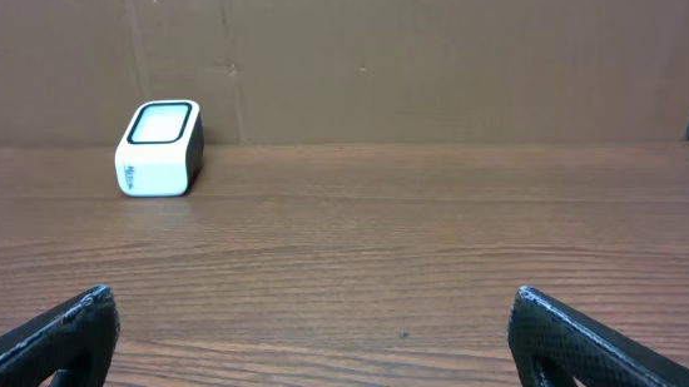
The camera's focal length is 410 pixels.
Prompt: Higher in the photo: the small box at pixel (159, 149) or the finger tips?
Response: The small box at pixel (159, 149)

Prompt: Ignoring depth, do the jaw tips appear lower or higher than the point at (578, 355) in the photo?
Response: Higher

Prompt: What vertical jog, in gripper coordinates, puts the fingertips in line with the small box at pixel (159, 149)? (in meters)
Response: Down: 0.12 meters

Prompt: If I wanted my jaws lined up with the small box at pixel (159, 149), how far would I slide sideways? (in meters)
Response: Left: 0.19 meters

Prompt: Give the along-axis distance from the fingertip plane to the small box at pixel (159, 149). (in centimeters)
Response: 38 centimeters

